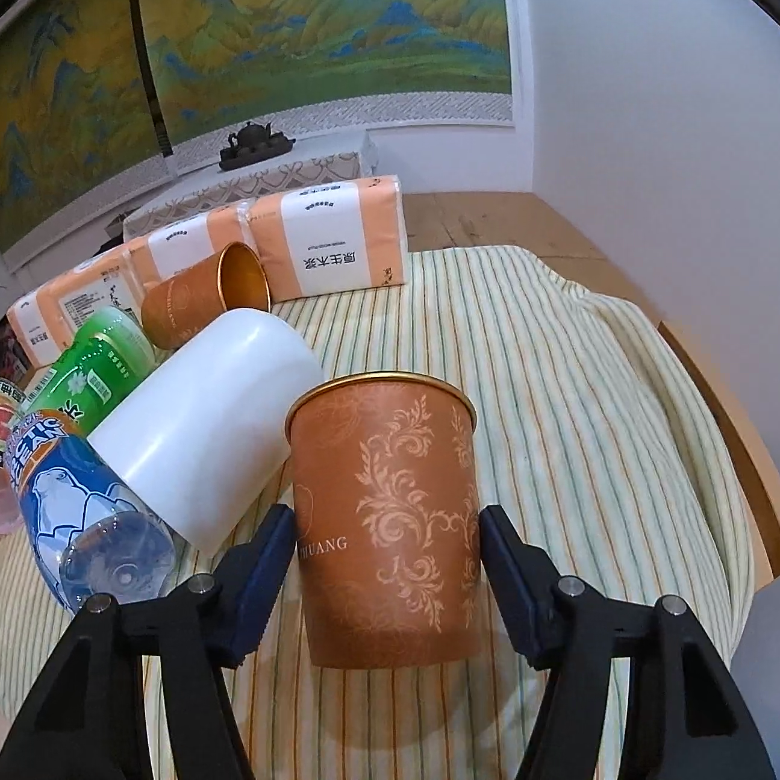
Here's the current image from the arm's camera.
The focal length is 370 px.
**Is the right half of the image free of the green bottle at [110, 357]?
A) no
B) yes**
B)

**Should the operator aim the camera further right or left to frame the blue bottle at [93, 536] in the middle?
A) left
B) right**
A)

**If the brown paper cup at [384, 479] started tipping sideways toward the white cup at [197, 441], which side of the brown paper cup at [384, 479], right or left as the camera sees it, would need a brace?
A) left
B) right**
A)

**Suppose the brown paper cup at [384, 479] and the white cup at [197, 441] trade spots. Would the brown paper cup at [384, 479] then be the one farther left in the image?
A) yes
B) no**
A)

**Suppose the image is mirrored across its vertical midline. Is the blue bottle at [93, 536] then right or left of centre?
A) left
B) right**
B)

